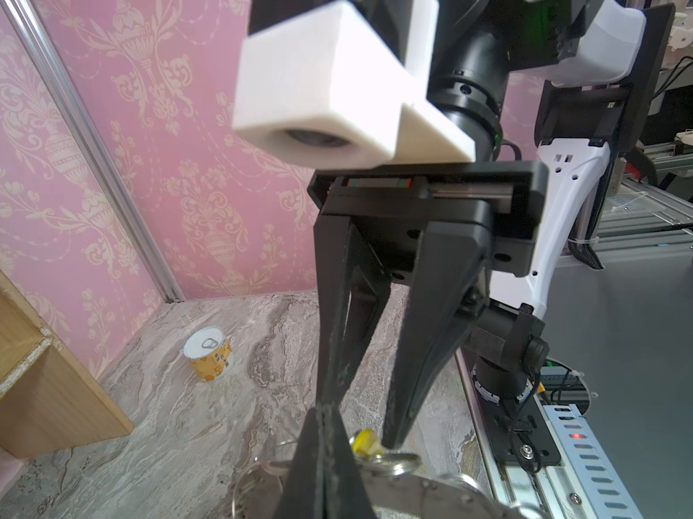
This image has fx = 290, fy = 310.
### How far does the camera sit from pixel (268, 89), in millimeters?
61

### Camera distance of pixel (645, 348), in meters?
0.465

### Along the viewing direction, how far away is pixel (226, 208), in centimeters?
68.9

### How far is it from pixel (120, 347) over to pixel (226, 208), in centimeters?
40.4

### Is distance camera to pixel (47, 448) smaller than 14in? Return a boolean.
false

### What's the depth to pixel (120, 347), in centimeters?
66.5

